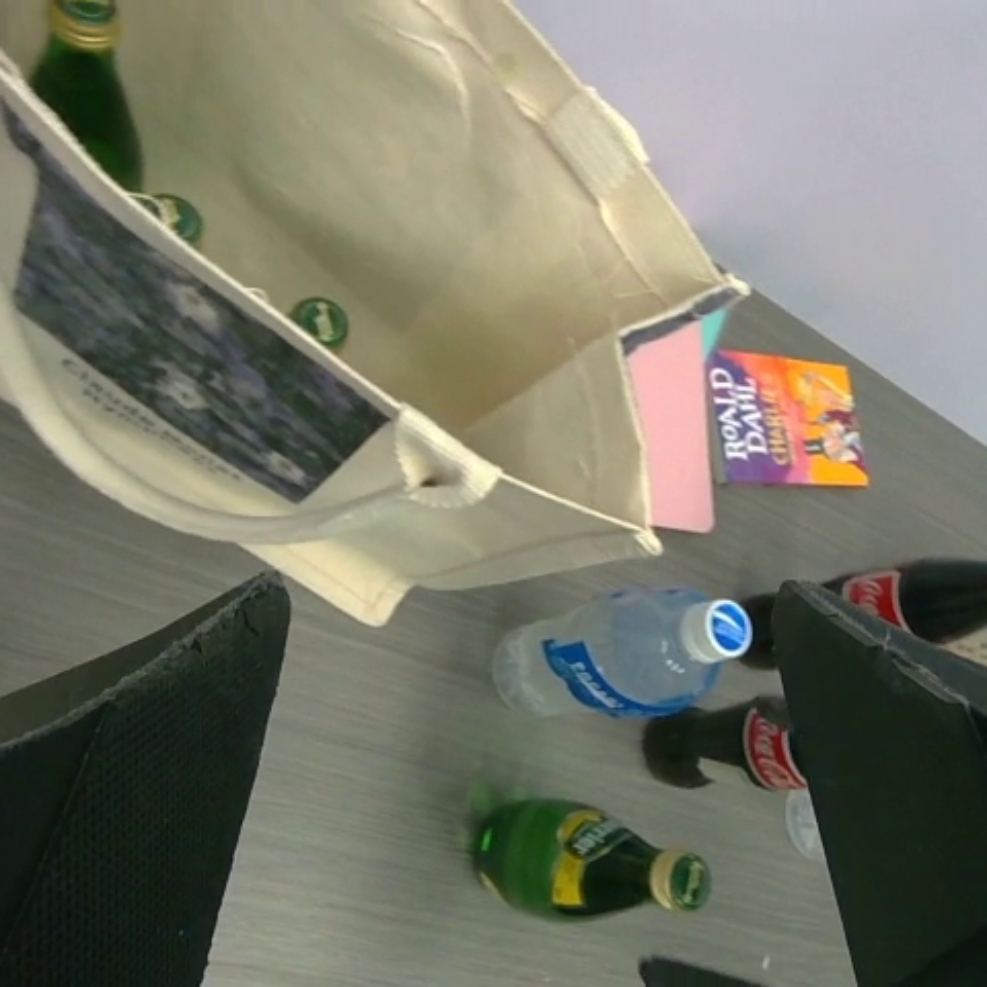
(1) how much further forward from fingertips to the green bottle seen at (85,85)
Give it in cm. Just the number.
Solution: 30.7
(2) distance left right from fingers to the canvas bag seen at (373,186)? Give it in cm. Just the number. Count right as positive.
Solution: -8.7
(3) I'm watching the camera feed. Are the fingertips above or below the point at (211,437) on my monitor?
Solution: below
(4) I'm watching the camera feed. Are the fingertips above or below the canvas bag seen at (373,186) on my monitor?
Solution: below
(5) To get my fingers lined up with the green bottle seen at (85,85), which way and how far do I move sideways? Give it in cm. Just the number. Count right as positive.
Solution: -21.5
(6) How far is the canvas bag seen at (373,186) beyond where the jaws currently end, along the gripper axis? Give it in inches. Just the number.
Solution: 11.7
